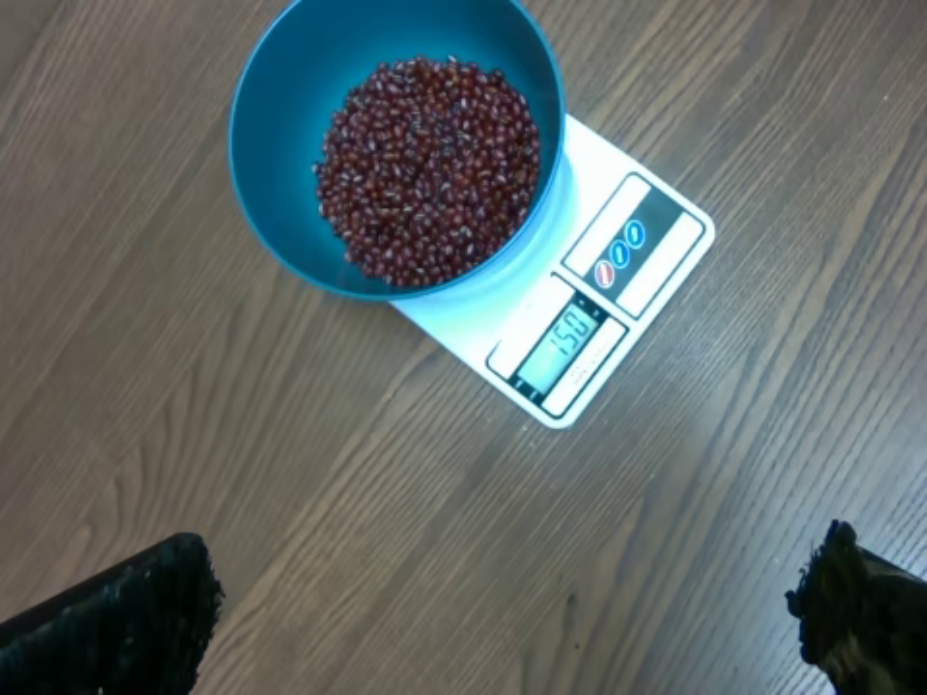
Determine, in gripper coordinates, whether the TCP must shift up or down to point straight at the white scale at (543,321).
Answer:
Shift down.
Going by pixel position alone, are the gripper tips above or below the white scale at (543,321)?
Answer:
In the photo, the gripper tips are below the white scale at (543,321).
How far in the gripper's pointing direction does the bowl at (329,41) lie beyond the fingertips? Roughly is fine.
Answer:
Something like 30 cm.
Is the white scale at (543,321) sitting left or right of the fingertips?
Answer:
That's right.
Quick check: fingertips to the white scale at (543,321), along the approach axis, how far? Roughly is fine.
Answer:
I'd say 26 cm.
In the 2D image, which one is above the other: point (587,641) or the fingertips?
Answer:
In the 2D image, the fingertips are above point (587,641).
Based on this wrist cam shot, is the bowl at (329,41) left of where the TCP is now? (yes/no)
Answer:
Yes.
